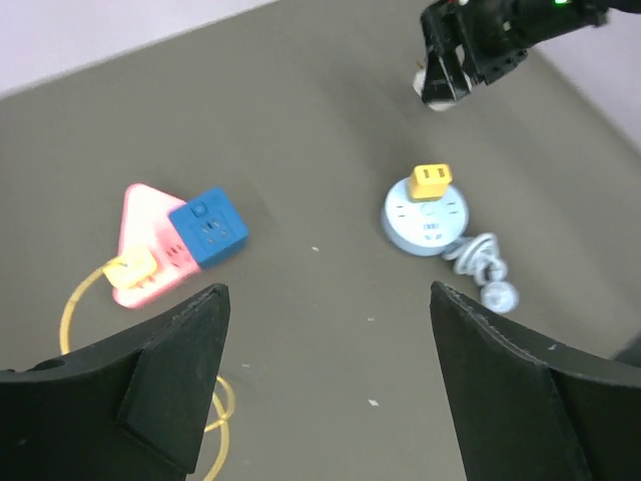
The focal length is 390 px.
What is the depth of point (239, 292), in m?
0.451
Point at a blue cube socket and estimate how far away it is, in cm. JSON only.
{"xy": [212, 230], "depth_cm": 38.2}
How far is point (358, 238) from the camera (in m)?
0.491
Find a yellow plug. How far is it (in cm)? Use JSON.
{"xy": [134, 265], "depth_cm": 37.1}
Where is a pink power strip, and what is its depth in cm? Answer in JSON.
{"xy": [145, 225], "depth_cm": 42.3}
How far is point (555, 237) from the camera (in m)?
0.520
